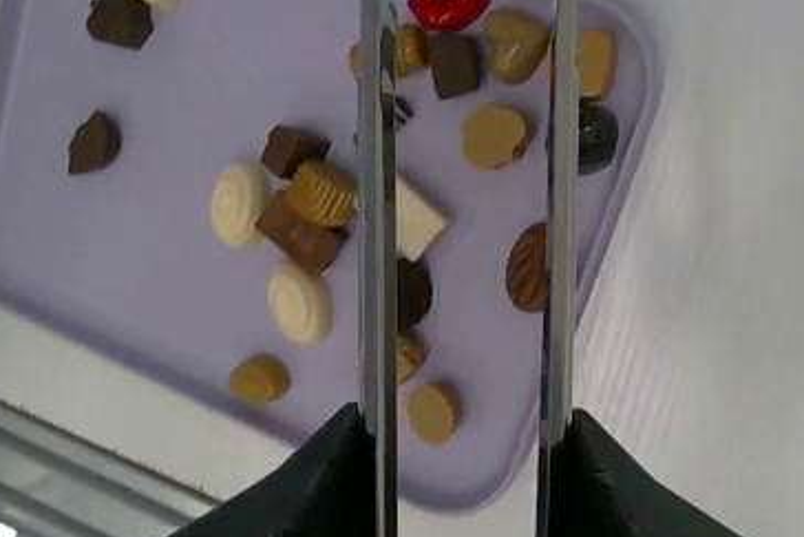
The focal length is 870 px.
From the wrist camera view, is the chocolate at (120,16) on the gripper's left side? Yes or no?
=> yes
Moving forward 100 mm along where it's aimed, does the hand stay short of the lilac tray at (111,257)? Yes or no?
=> yes
quick check: the lilac tray left or right of the tool tip
=> left
How deep is the chocolate at (120,16) relative to the fingertips, in the gripper's pointing direction in millimetres?
=> 258
